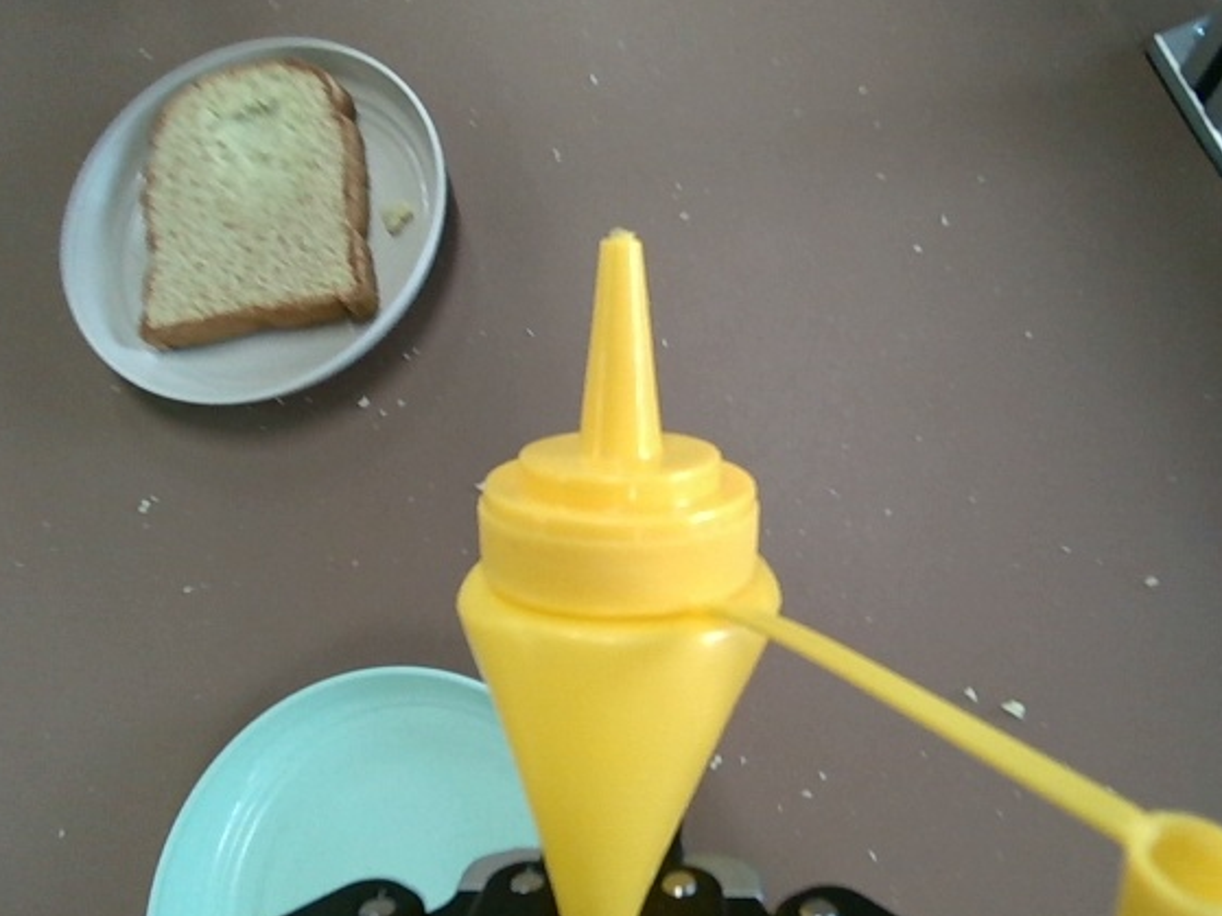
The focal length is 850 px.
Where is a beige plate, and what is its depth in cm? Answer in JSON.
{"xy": [409, 232], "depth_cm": 42.1}
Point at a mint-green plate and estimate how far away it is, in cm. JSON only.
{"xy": [331, 818], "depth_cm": 35.8}
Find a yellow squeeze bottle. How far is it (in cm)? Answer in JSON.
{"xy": [615, 643], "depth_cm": 10.2}
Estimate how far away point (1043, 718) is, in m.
0.338
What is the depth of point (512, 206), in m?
0.425
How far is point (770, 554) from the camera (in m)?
0.367
